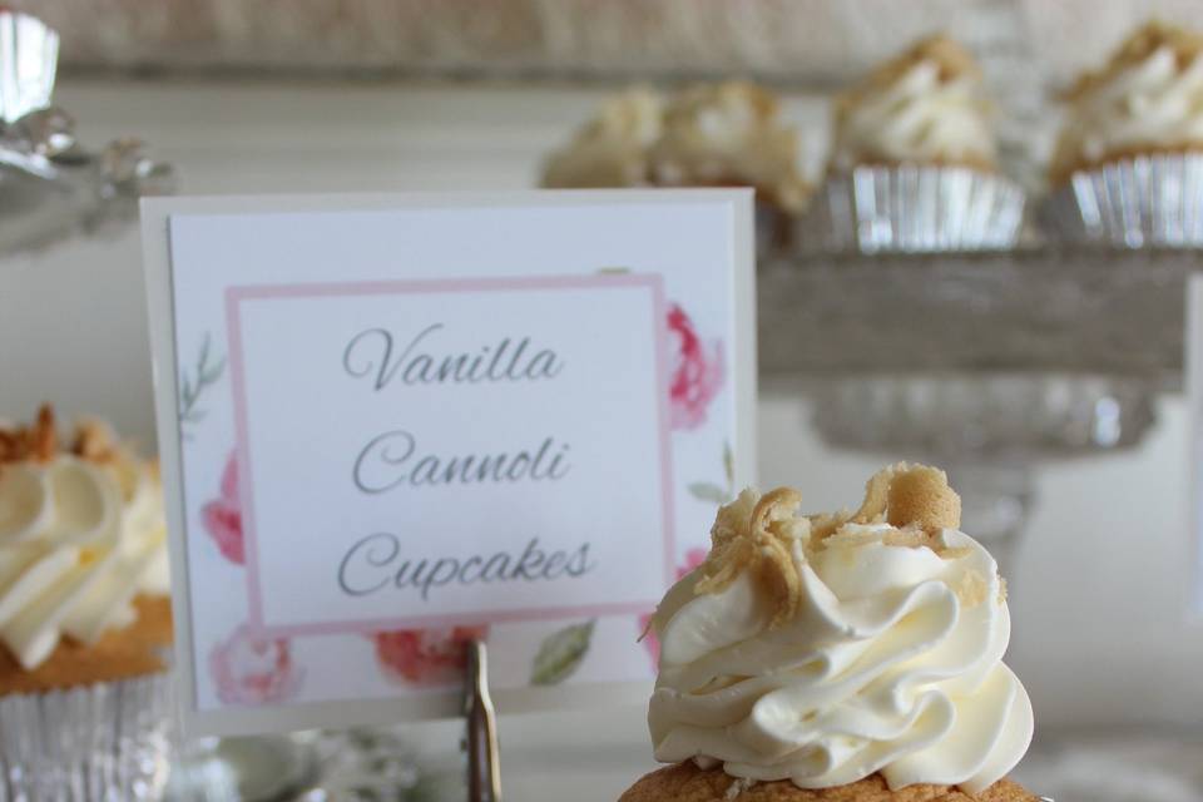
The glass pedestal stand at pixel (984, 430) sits 55.7 cm from the camera.
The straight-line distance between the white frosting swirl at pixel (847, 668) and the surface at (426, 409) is 9.8 cm.
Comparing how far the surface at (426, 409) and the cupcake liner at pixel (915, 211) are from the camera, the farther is the cupcake liner at pixel (915, 211).
